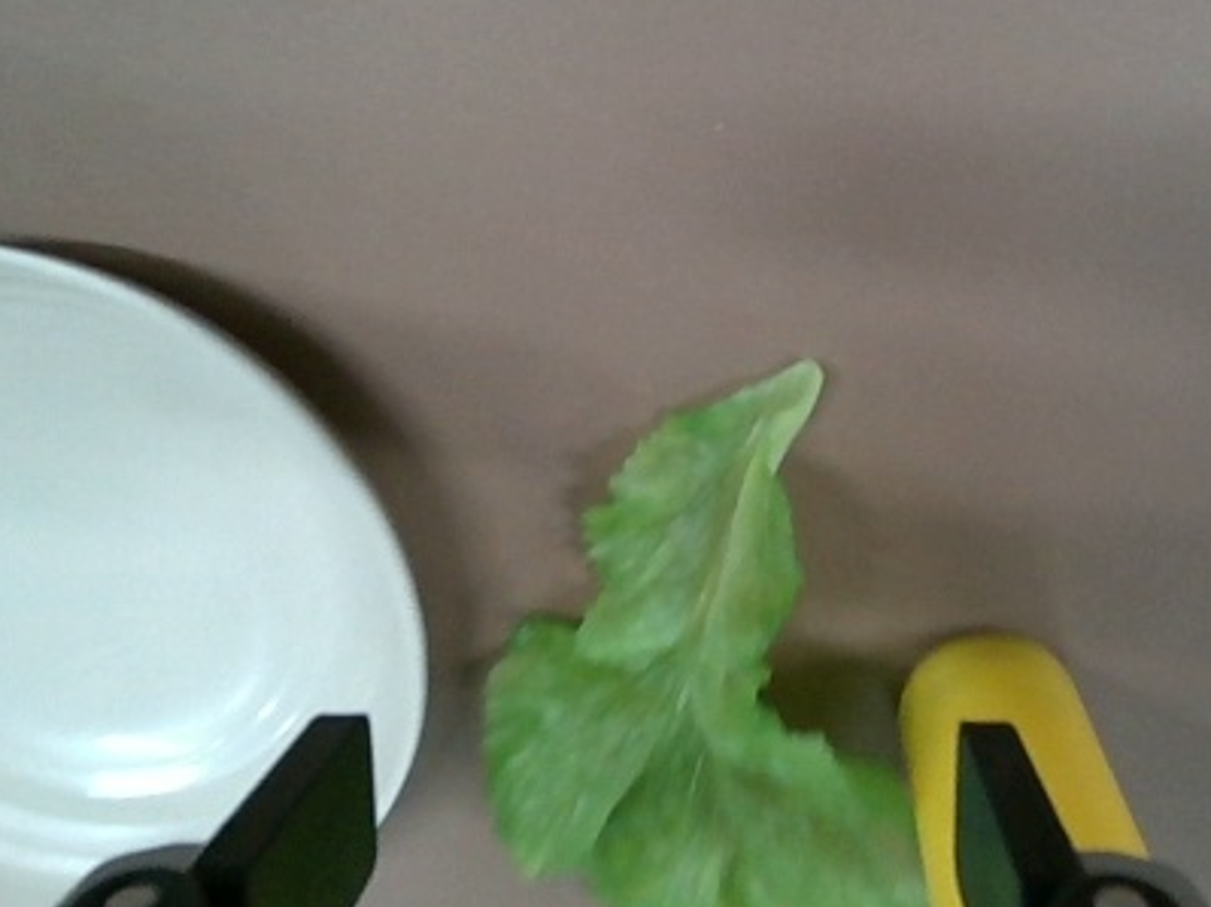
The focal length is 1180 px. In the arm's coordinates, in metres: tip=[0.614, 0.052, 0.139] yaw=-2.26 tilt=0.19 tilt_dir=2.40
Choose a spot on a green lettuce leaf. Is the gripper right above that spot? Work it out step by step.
Green lettuce leaf: at (644, 772)
Going straight down, the gripper lands at: (705, 419)
Offset right in the picture ≈ -0.018 m
Offset up in the picture ≈ -0.096 m
Picture right, in the arm's axes = (cos(yaw), sin(yaw)) = (cos(-2.26), sin(-2.26)) = (-0.636, -0.772)
Picture up, in the arm's axes = (-sin(yaw), cos(yaw)) = (0.772, -0.636)
Move = offset right × picture right + offset up × picture up = -0.018 × (-0.636, -0.772) + (-0.096) × (0.772, -0.636) = (-0.063, 0.075) m
Goal = tip + move = (0.614, 0.052) + (-0.063, 0.075) = (0.551, 0.127) m
Distance to move = √((-0.063)² + 0.075²) = 0.098 m
Lined up (within 0.02 m)? 0.098 ≥ 0.02, so no
